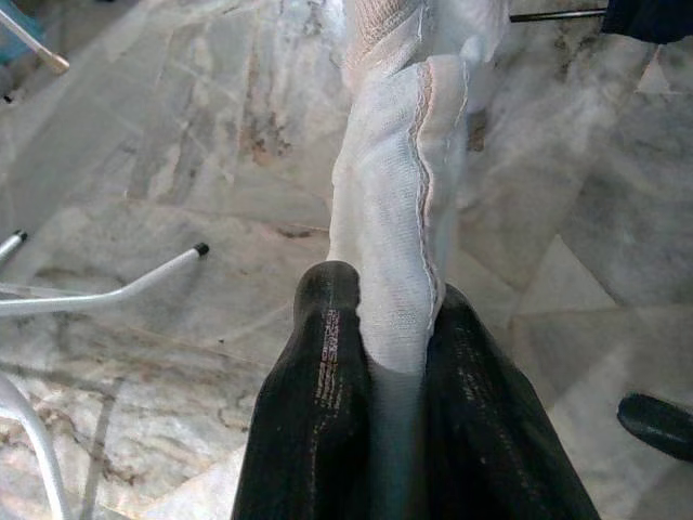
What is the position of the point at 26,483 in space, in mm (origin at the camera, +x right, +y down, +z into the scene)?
(-584, 408, 781)

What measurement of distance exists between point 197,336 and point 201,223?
0.27 meters

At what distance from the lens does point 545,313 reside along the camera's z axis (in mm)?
769

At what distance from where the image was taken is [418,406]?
0.211ft

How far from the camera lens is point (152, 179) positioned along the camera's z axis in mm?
1094

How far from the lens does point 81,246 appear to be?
3.380ft

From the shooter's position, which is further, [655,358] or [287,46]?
[287,46]

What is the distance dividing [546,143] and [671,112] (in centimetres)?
25.4

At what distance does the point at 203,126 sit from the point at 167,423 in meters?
0.74

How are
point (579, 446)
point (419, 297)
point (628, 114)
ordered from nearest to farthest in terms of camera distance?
point (419, 297), point (579, 446), point (628, 114)

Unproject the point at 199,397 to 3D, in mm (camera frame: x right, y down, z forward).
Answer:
(-281, 260, 804)

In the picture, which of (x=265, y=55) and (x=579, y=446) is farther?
(x=265, y=55)

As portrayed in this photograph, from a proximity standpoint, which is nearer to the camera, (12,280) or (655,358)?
(655,358)

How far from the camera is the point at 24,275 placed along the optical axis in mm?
1020

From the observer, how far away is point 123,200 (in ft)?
3.53

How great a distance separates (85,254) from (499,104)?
102.2 centimetres

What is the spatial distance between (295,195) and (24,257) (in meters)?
0.68

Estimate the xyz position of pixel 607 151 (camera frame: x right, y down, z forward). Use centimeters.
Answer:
(52.5, -21.5, 90.4)

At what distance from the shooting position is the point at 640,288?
0.76 metres

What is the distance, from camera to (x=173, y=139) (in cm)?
115.3

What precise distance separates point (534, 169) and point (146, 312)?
860 millimetres

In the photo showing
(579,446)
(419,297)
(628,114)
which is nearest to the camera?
(419,297)

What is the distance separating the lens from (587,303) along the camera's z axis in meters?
0.77
